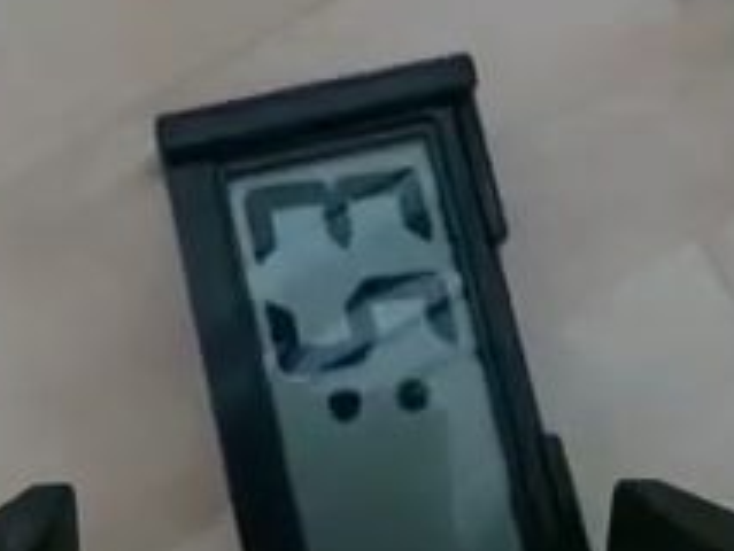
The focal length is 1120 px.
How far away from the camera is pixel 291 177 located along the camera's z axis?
0.395 feet

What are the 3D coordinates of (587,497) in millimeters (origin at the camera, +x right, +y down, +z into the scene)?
(25, 25, 129)

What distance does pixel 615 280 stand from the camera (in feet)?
0.44

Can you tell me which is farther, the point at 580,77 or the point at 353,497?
the point at 580,77

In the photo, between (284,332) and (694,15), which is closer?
(284,332)

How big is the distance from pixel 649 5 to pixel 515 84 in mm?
20

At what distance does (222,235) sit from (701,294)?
0.187ft

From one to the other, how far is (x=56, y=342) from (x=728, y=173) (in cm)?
8.2

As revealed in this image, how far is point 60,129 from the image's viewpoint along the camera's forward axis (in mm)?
134

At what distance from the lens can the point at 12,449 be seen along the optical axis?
0.12 metres

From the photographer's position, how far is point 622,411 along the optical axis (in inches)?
5.20

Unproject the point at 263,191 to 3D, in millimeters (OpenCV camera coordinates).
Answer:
(-11, -9, 120)

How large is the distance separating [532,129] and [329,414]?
45 mm

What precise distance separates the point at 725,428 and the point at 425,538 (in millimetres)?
40

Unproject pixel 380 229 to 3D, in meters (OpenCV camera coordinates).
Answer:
(0.001, -0.005, 0.120)

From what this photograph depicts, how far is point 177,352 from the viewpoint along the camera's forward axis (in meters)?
0.13

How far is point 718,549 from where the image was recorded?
0.09 meters

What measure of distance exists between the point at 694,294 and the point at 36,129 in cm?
8.1

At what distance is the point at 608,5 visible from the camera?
142 millimetres

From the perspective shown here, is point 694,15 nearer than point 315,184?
No

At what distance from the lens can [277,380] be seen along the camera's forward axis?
0.12 m
